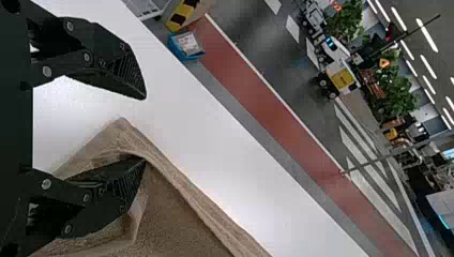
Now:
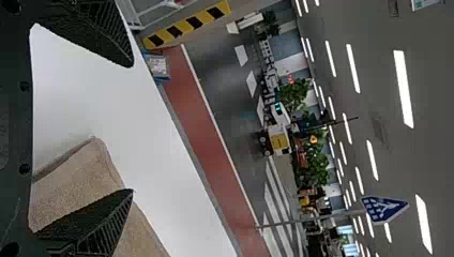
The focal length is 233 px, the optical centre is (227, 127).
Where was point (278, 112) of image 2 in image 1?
[333, 48]
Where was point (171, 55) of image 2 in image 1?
[198, 28]
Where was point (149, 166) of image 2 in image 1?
[177, 130]
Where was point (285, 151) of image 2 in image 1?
[352, 87]
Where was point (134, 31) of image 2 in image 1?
[155, 18]
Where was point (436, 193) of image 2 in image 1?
out of view
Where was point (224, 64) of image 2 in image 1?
[257, 19]
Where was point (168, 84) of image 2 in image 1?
[204, 58]
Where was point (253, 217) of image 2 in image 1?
[335, 164]
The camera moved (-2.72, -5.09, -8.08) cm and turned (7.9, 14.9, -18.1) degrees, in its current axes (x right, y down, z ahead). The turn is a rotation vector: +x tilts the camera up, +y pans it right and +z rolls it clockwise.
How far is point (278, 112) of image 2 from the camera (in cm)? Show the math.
Same point in image 1: (333, 48)
Lens distortion: small
Corrected for the turn = (333, 48) rotated by (-7.9, -14.9, 18.1) degrees = (277, 111)
Disparity in x = 277 - 278 = -1 px, too small to triangulate
Estimated depth ≈ 741.1 cm
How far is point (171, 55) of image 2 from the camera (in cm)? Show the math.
Same point in image 1: (198, 28)
Lens distortion: small
Corrected for the turn = (198, 28) rotated by (-7.9, -14.9, 18.1) degrees = (165, 46)
Disparity in y = 46 - 55 = -9 px, too small to triangulate
Estimated depth ≈ 249.2 cm
